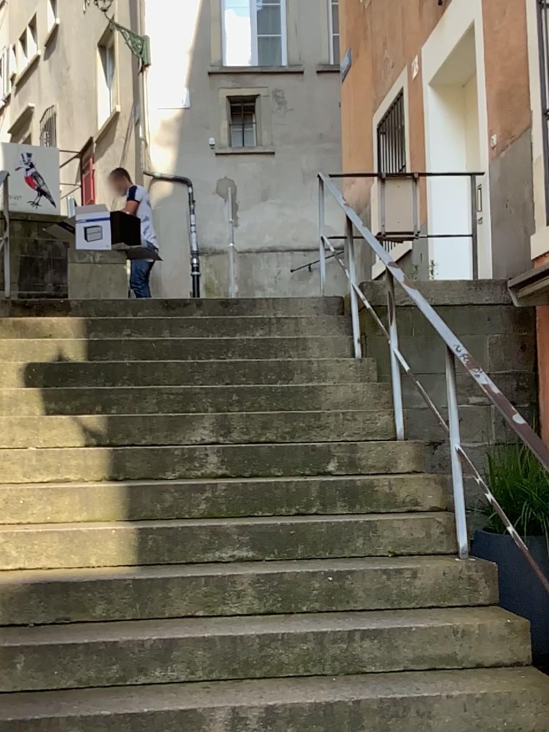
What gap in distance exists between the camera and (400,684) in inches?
128

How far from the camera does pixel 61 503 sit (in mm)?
4197

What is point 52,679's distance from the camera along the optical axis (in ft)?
10.5

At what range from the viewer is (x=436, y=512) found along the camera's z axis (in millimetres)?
4437

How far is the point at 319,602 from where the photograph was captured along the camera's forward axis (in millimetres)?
3625

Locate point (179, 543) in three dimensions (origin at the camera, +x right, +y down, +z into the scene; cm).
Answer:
(-40, 74, 393)

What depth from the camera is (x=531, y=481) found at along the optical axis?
4.75 metres

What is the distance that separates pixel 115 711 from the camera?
10.1 ft

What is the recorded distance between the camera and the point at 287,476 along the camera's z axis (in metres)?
4.57

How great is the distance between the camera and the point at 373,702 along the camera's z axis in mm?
3167

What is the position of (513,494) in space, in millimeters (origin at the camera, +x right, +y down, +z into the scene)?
(1177, 634, 4727)
